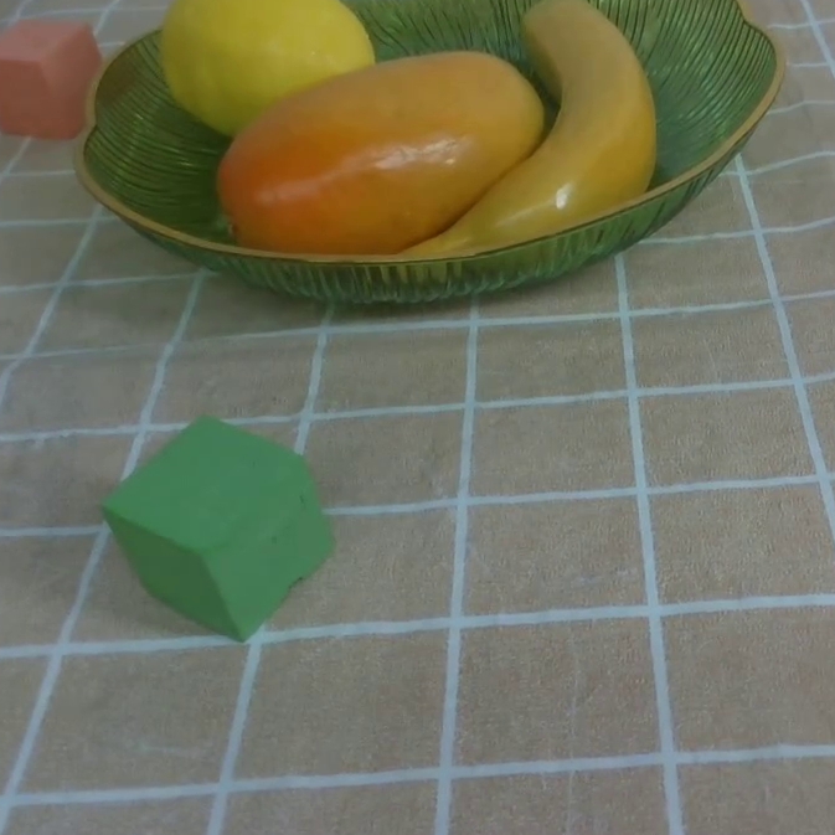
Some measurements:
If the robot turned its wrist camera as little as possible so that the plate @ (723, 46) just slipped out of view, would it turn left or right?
left
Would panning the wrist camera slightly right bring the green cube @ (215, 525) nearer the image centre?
no
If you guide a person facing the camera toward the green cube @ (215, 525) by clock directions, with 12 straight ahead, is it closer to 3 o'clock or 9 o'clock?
3 o'clock
